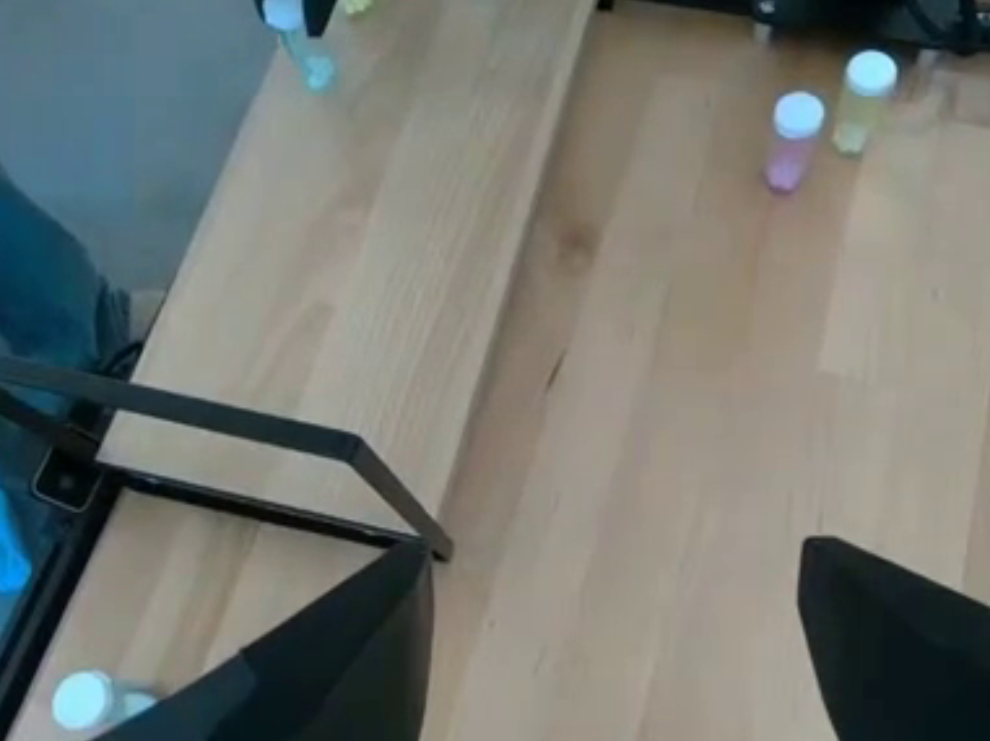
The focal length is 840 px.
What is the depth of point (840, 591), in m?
0.097
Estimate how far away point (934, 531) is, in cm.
44.4
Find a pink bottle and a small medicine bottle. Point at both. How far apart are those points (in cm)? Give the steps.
Pink bottle: at (801, 113), depth ≈ 47.1 cm
Small medicine bottle: at (871, 71), depth ≈ 47.5 cm
Difference across the image ≈ 4.9 cm
Depth difference = 47.5 - 47.1 = 0.4 cm
Total distance = √(difference across the image² + depth difference²) = √(4.9² + 0.4²) = 4.9 cm
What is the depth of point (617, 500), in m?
0.469
